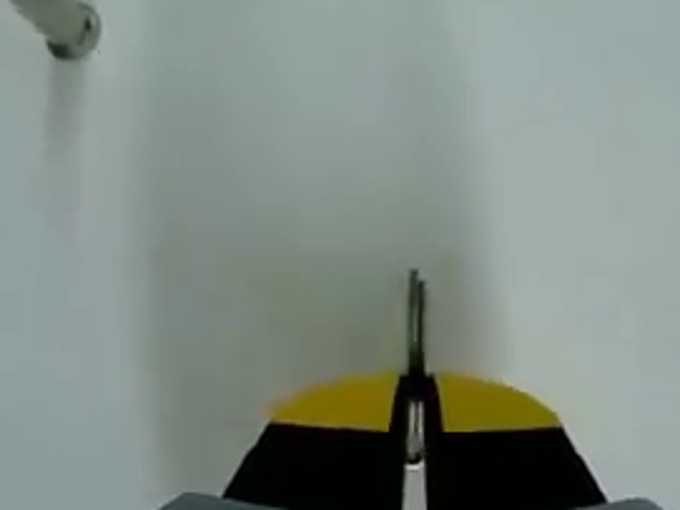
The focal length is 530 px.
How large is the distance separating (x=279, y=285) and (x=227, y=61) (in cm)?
6.3

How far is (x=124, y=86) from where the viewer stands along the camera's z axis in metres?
0.140

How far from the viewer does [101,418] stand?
13.8 cm

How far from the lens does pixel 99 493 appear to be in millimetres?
137

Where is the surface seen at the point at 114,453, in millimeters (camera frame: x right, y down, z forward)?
(-65, 59, 137)

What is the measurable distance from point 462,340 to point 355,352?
28mm

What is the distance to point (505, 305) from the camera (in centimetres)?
13.9

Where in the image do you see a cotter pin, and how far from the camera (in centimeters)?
[417, 327], 13.6 centimeters

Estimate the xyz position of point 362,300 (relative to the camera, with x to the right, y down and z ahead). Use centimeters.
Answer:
(0.6, 1.2, 13.9)

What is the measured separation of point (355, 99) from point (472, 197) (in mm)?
41

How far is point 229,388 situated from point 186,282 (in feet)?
0.098

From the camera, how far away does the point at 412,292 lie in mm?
137

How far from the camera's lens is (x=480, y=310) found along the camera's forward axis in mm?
139

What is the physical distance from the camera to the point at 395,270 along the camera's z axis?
0.456 ft

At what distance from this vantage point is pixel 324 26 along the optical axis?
5.55 inches
